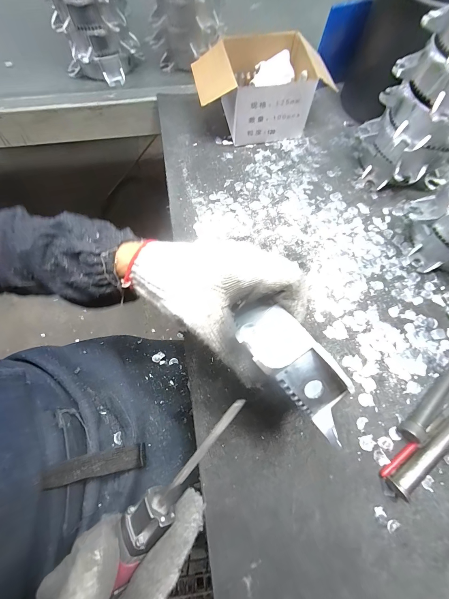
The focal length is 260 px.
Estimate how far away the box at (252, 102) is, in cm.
47.4
